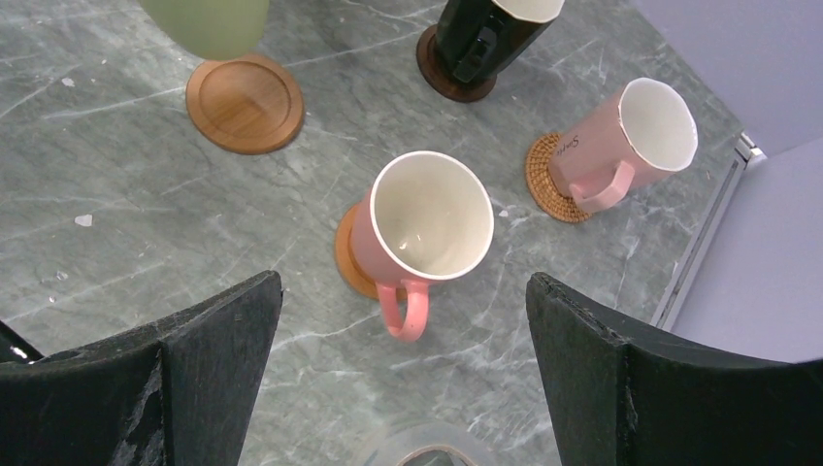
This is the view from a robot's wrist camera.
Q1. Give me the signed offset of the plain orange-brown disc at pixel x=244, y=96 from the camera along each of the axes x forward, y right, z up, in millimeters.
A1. (342, -143, 110)

